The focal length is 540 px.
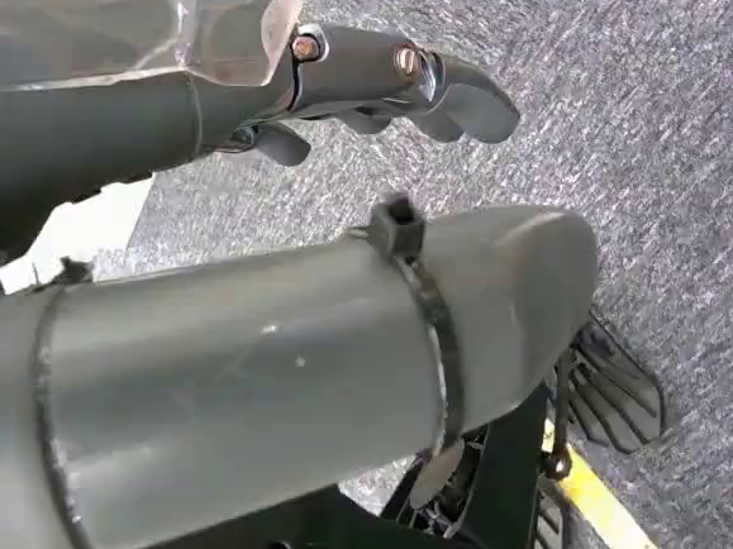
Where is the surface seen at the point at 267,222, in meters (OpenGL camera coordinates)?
(-0.170, 0.091, -0.942)

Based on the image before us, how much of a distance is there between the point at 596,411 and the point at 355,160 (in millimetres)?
470

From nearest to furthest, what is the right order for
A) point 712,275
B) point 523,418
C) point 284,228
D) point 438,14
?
1. point 523,418
2. point 712,275
3. point 438,14
4. point 284,228

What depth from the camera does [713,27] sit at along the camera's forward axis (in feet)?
1.61

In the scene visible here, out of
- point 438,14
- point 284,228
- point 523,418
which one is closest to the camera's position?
point 523,418

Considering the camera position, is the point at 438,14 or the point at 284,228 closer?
the point at 438,14

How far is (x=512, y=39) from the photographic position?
0.63 meters

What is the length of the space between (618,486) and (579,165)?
1.124ft

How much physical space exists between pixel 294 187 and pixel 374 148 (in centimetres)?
18.0

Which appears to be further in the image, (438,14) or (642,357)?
(438,14)

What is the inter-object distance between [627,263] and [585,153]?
0.411 feet

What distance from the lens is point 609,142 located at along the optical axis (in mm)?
557

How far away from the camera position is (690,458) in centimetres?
51.6

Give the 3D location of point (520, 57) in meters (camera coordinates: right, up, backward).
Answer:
(0.178, 0.251, -0.619)

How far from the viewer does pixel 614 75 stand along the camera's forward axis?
1.806 ft

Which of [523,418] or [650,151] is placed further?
[650,151]

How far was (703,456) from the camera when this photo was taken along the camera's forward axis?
1.667 feet

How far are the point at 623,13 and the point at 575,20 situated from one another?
50mm

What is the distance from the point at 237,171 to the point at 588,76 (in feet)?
2.09

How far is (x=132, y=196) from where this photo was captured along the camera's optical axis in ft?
4.05

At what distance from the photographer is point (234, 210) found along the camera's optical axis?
1.00 metres

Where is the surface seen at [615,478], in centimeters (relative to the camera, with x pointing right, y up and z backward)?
(26.2, -21.5, -56.4)

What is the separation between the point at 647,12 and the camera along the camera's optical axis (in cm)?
52.7
